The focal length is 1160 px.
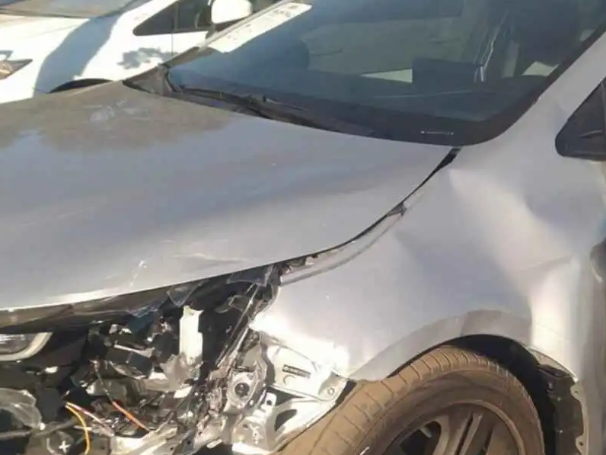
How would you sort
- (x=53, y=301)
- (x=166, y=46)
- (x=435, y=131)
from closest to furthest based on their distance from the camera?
(x=53, y=301) → (x=435, y=131) → (x=166, y=46)

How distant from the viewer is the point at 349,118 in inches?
120

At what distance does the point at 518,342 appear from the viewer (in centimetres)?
267

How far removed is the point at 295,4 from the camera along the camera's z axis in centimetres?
412

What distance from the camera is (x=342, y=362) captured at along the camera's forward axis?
2.41 m

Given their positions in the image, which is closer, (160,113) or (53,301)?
(53,301)

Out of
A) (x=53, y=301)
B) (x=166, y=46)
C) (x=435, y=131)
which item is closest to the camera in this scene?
(x=53, y=301)

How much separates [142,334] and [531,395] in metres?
0.97

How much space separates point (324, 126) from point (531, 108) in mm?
530

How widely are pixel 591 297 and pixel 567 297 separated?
0.08 m

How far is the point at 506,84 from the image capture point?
10.0ft

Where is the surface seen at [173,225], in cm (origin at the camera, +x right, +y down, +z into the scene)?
(-28, 0, 253)

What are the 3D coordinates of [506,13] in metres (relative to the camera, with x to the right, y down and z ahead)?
(0.60, -0.63, 3.45)

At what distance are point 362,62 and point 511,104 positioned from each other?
2.12 feet

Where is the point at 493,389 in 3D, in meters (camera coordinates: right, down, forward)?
(0.44, 0.37, 2.66)

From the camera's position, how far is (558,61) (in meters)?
3.06

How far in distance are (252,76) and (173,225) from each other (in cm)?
110

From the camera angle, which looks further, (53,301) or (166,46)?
(166,46)

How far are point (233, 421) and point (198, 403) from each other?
93 mm

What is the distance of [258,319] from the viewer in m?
2.47

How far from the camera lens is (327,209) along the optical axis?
2559 millimetres

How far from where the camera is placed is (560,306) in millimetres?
2690

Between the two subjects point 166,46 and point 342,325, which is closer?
point 342,325
